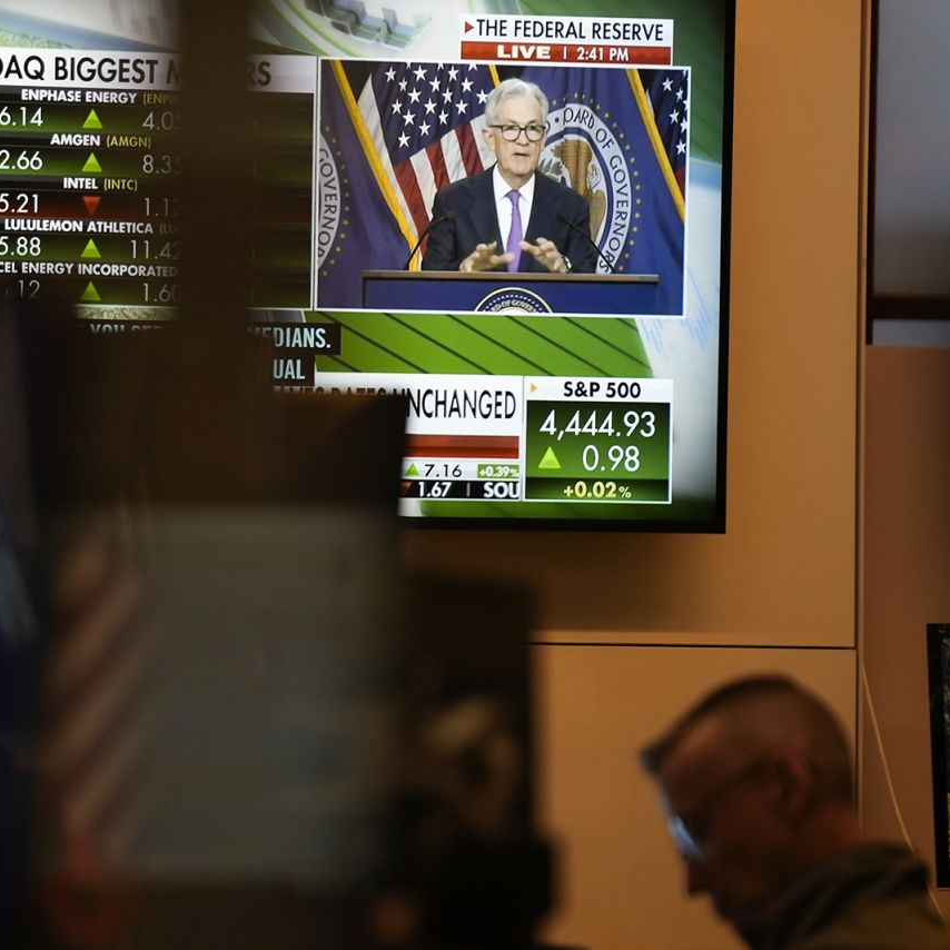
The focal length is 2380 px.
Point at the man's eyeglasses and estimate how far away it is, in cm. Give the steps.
Location: (699, 813)
Edge pixels: (675, 844), (759, 760)
Span in pixels = sqrt((759 - 675)**2 + (844 - 760)**2) = 119 px
Physical span ~ 13.0 cm
Distance = focal length * physical span / span in pixels = 2380 * 13.0 / 119 = 260.0 cm
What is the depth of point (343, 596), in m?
1.922
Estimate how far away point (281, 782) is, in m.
1.920
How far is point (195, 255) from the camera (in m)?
1.934
